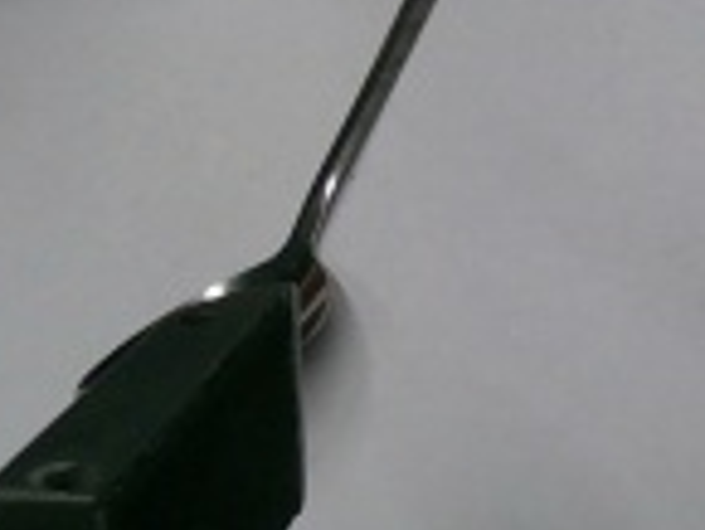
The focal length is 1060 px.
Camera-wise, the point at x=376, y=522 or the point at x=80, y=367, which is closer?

The point at x=376, y=522

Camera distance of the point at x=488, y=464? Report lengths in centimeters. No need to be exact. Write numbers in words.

Sixteen centimetres

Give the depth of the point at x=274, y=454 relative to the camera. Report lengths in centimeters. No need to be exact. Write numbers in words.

Nine centimetres

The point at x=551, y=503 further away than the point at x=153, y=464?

Yep

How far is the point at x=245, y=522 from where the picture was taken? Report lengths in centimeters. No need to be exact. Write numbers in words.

Nine centimetres

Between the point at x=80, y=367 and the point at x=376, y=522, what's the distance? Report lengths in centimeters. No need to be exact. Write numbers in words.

Seven centimetres

